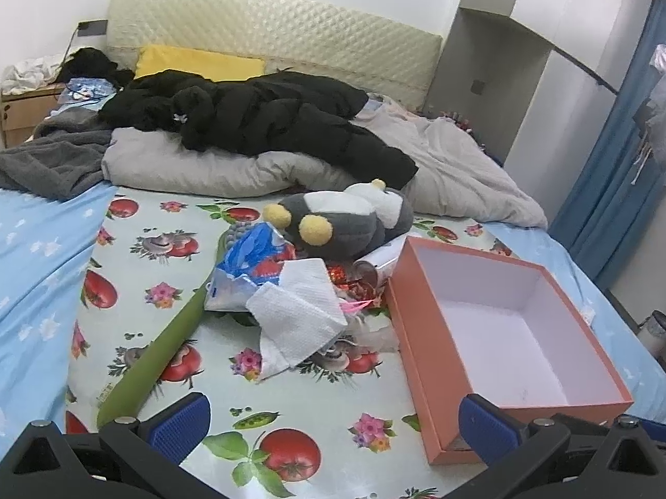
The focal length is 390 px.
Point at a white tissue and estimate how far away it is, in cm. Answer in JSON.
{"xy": [300, 317], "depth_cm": 51.0}
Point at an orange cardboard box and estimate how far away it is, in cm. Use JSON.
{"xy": [487, 324], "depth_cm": 69.2}
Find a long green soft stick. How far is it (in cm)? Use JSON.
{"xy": [124, 401], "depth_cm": 37.9}
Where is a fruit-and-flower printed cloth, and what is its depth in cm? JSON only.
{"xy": [323, 431], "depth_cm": 45.2}
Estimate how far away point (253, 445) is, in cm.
41.1
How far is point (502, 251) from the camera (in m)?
0.883
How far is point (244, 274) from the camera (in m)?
0.503
